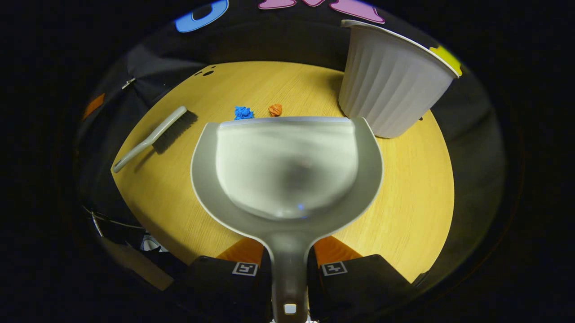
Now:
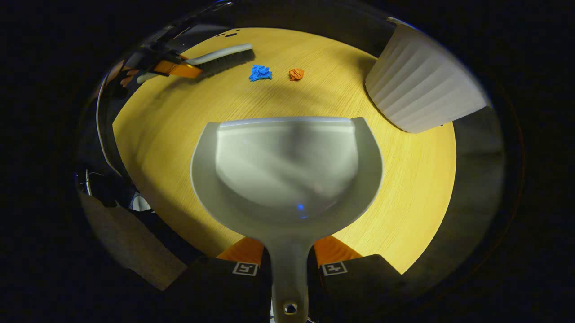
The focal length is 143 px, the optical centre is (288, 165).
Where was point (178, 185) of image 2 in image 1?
[188, 226]
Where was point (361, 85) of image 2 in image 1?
[336, 107]
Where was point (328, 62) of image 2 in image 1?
[301, 91]
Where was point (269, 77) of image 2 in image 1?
[252, 117]
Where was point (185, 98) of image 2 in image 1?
[179, 144]
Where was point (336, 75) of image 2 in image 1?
[311, 102]
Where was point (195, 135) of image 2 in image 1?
hidden
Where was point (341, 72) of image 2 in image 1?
[314, 98]
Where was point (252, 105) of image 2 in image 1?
hidden
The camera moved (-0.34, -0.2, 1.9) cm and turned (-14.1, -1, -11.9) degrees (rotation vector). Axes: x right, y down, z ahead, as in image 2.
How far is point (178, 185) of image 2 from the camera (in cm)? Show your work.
Match in image 1: (188, 226)
Lens distortion: too large to triangulate
Depth ~ 18.4 cm
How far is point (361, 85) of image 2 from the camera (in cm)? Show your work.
Match in image 1: (336, 107)
Lens distortion: too large to triangulate
Depth ~ 23.1 cm
